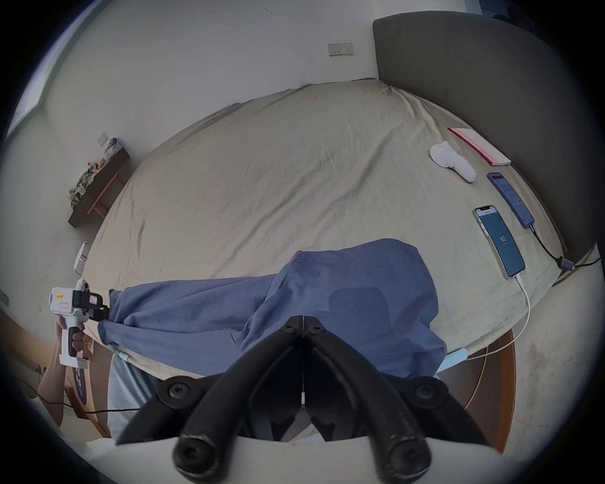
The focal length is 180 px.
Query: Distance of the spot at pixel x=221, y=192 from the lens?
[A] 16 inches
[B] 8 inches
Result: A
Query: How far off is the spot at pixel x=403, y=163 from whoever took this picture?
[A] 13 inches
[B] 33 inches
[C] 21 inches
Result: A
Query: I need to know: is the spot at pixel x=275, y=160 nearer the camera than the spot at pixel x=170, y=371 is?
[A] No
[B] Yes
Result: A
